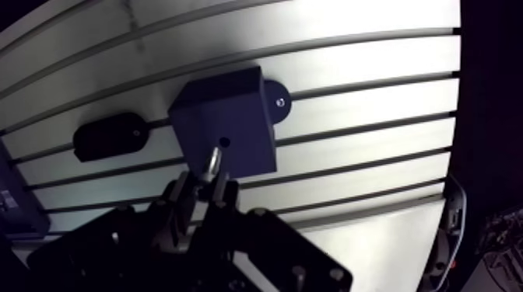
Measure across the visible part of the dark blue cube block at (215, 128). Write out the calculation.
Actual size ≈ 7.6 cm
Edges: (177, 136), (269, 118)
Apparent size = √((269 - 177)² + (136 - 118)²) = 94 px
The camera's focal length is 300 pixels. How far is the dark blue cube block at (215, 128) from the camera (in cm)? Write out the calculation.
Distance = focal length × actual size / apparent size = 300 × 7.6 / 94 = 24.3 cm
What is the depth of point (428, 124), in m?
0.306
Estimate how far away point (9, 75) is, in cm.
26.7
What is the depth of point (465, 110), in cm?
124.2
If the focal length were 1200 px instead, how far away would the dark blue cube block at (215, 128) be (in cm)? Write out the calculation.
Distance = focal length × actual size / apparent size = 1200 × 7.6 / 94 = 97.0 cm
